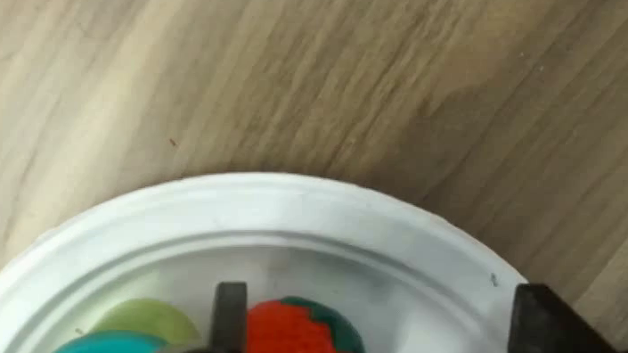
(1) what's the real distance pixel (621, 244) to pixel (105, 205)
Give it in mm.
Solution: about 156 millimetres
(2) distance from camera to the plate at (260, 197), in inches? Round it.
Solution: about 7 inches
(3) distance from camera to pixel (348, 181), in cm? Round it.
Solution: about 20 centimetres
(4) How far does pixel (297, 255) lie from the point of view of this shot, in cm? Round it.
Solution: about 20 centimetres
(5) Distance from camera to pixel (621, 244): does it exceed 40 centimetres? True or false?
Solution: false
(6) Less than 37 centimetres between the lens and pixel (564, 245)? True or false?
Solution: true
